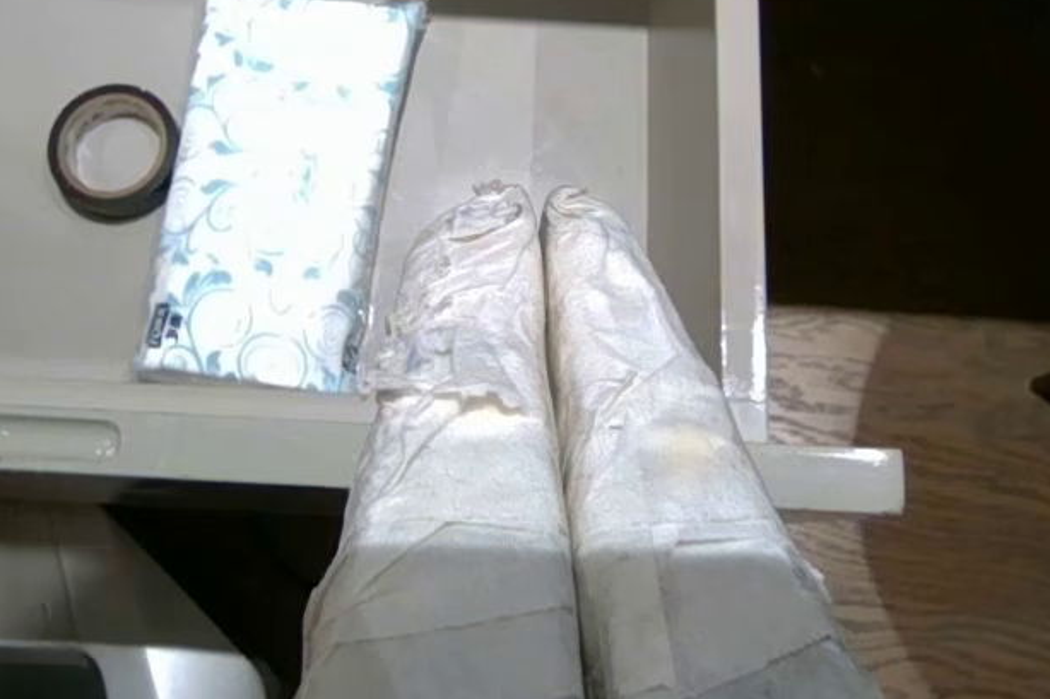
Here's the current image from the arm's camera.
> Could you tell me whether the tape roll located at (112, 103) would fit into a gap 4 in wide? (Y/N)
Y
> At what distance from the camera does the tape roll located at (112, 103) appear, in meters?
0.548 m
